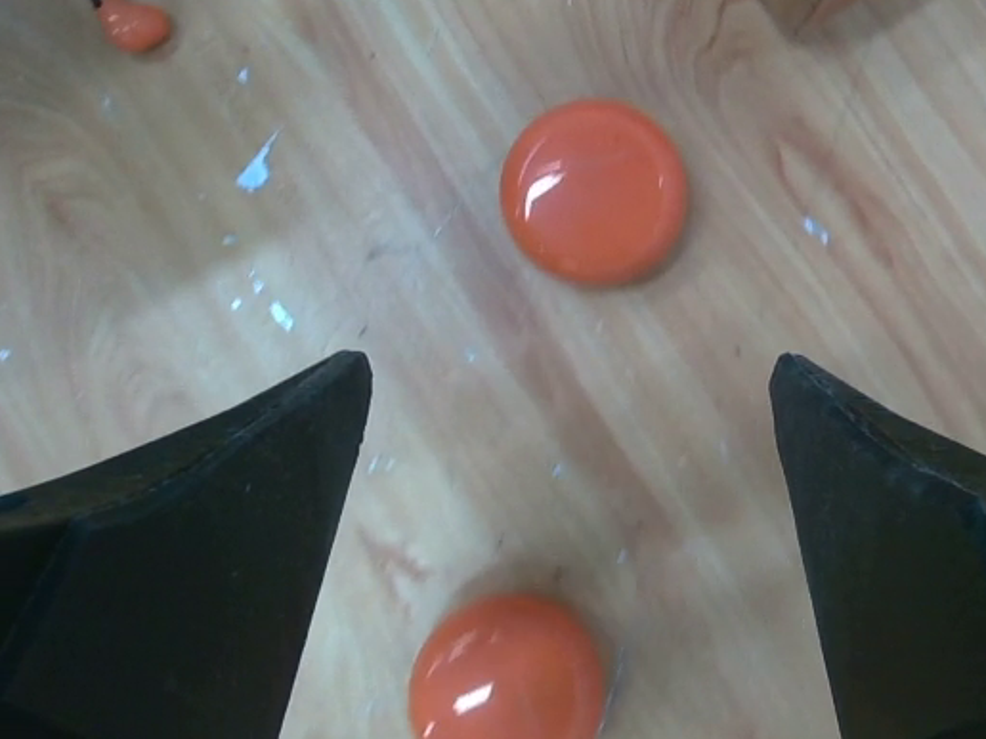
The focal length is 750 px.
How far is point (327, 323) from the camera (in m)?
0.208
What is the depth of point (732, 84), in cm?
21.3
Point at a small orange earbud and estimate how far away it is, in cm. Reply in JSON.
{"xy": [136, 27], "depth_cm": 20.3}
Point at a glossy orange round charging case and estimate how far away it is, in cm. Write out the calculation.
Position in the image: (595, 195)
Edges: (501, 192), (686, 192)
Span in pixels = 686 − 501 = 185 px
True span ≈ 4.8 cm
Distance from the camera = focal length × true span / span in pixels = 750 × 4.8 / 185 = 19.5 cm
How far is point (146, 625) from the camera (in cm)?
7.8
